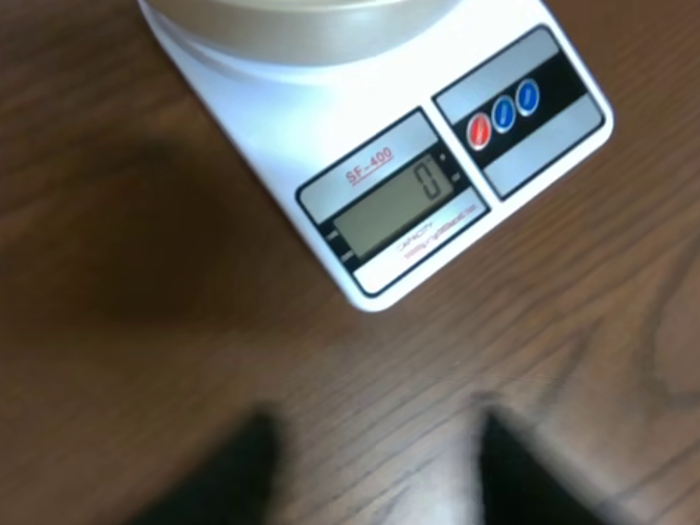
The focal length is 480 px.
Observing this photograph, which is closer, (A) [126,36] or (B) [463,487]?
(B) [463,487]

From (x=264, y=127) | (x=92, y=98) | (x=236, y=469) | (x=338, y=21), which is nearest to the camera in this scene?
(x=236, y=469)

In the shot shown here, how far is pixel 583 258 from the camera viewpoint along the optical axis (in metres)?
0.222

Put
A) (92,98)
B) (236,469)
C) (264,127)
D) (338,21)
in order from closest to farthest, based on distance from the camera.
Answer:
(236,469)
(338,21)
(264,127)
(92,98)

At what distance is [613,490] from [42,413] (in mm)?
247

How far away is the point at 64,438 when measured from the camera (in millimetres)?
201

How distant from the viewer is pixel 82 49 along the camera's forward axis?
8.80 inches

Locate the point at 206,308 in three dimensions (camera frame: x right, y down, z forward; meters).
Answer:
(-0.061, 0.020, 0.210)

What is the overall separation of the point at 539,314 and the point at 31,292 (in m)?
0.221

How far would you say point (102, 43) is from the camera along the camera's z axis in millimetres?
224

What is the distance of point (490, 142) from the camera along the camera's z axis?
0.682ft

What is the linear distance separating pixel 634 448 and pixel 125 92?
11.12 inches

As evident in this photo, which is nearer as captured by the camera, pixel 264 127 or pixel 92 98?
pixel 264 127

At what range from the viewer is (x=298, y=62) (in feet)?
0.547

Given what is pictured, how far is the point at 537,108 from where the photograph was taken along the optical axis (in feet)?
0.692

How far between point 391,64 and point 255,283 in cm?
11.1

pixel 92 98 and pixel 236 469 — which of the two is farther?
pixel 92 98

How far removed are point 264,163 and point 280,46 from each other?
0.057 meters

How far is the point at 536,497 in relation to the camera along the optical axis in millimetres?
60

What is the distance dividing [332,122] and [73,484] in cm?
18.0

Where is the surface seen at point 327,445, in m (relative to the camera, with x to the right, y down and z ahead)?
(-0.009, 0.078, 0.205)

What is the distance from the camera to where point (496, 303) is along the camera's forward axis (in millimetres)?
217

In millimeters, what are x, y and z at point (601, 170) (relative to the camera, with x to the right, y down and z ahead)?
(124, -45, 228)
